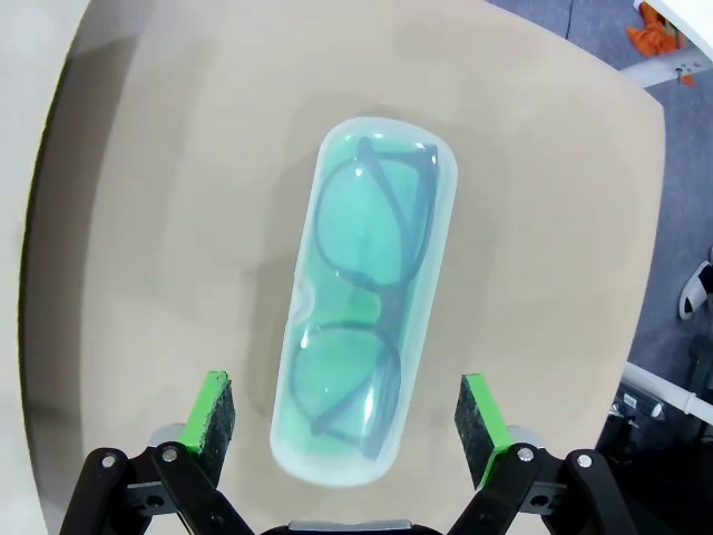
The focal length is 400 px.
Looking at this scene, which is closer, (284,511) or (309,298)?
(309,298)

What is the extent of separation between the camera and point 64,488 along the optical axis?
0.185 metres

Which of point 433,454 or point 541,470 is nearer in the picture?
point 541,470

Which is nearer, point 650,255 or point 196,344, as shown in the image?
point 196,344

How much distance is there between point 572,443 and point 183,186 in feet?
0.902

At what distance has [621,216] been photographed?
20.7cm

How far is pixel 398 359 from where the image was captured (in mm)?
186

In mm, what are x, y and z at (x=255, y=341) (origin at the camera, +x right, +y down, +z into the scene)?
(-49, 32, 189)

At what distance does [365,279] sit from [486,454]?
97 mm

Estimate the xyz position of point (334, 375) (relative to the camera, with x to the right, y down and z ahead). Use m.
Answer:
(-0.010, 0.046, 0.180)

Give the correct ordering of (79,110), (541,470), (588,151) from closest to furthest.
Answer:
(541,470), (79,110), (588,151)

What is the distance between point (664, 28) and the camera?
3.281 ft

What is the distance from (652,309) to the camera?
3.985ft

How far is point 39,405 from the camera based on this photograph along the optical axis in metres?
0.177

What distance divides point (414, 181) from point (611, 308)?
5.87 inches

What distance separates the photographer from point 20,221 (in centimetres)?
12.7

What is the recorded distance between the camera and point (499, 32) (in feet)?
0.600

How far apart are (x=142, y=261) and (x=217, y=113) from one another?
7.9cm

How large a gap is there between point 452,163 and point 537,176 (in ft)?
0.164

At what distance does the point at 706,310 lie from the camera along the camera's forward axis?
1276mm

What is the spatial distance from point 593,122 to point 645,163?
0.051 metres

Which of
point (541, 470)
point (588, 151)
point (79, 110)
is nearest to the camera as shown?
point (541, 470)

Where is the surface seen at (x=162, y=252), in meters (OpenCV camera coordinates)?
(-0.093, -0.011, 0.177)
